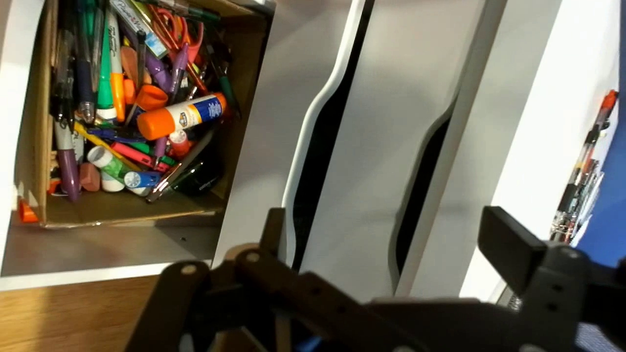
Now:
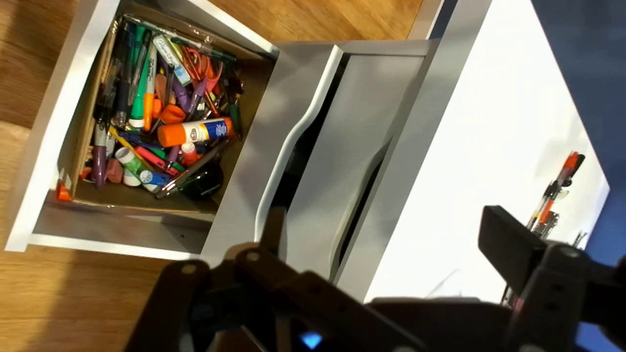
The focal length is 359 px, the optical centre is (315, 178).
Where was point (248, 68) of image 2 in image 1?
[233, 27]
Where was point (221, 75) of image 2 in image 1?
[203, 40]
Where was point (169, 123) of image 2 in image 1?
[150, 109]
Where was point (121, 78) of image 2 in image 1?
[76, 57]
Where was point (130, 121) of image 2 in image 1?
[98, 112]
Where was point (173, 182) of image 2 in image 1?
[165, 180]
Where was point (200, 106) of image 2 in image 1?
[183, 83]
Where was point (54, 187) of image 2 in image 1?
[15, 207]
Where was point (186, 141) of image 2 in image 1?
[175, 129]
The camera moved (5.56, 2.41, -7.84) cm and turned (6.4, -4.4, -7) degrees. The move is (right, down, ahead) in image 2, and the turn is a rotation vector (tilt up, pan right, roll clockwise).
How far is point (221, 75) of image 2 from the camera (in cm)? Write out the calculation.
Match in image 1: (203, 40)
Lens distortion: small
Without the rotation = (203, 40) rotated by (-6.4, 4.4, 7) degrees = (250, 76)
Disparity in x = 250 - 221 = 29 px
Pixels from centre = 250 - 315 = -65 px
Depth = (focal length * move right - pixels from centre * move ahead) / disparity = (359 * 5.56 - (-65) * (-7.84)) / 29 = (1996.04 - 509.6) / 29 = 1486.44 / 29 = 51.3 cm
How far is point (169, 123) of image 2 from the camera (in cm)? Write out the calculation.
Match in image 1: (150, 109)
Lens distortion: small
Without the rotation = (150, 109) rotated by (-6.4, 4.4, 7) degrees = (191, 134)
Disparity in x = 191 - 169 = 22 px
Pixels from centre = 191 - 315 = -124 px
Depth = (focal length * move right - pixels from centre * move ahead) / disparity = (359 * 5.56 - (-124) * (-7.84)) / 22 = (1996.04 - 972.16) / 22 = 1023.88 / 22 = 46.5 cm
